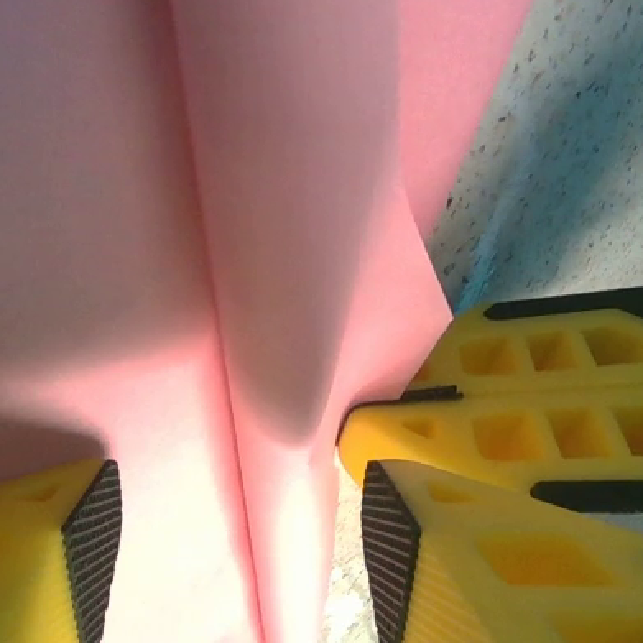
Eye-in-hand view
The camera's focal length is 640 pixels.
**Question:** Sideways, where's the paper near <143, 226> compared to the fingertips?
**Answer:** 1 cm to the left

